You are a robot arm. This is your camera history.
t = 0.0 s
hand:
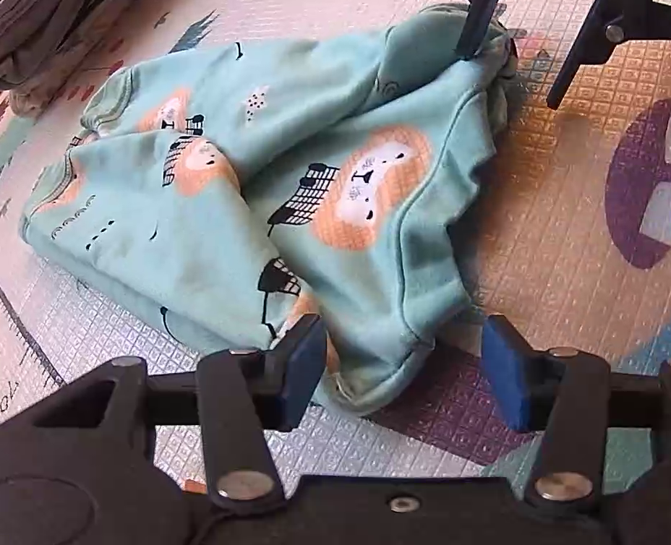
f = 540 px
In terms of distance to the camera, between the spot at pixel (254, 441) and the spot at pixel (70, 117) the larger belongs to the spot at pixel (70, 117).
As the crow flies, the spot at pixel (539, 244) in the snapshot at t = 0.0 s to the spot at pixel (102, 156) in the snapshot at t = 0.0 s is 30.7 centimeters.
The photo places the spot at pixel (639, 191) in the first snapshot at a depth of 17.9 centimeters.
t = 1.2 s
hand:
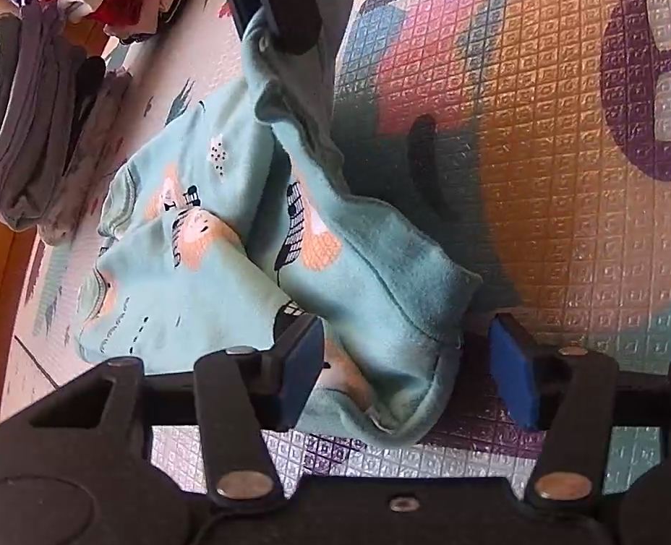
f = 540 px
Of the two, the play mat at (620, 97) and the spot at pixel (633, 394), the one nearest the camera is the spot at pixel (633, 394).
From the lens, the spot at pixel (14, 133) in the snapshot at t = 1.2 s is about 56.5 centimeters away.
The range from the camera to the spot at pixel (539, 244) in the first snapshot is 19.4 centimeters.
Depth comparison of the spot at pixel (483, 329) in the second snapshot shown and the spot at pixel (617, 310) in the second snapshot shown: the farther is the spot at pixel (483, 329) in the second snapshot shown.
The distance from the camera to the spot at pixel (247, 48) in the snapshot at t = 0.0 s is 31.9 centimeters.
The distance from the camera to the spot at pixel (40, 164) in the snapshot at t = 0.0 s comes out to 52.2 centimeters.
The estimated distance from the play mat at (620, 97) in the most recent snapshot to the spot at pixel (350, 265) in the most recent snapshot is 10.7 centimeters.
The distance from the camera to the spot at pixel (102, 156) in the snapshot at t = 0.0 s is 36.0 centimeters.
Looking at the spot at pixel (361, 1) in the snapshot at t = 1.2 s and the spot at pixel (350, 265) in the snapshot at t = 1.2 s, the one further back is the spot at pixel (361, 1) in the snapshot at t = 1.2 s.
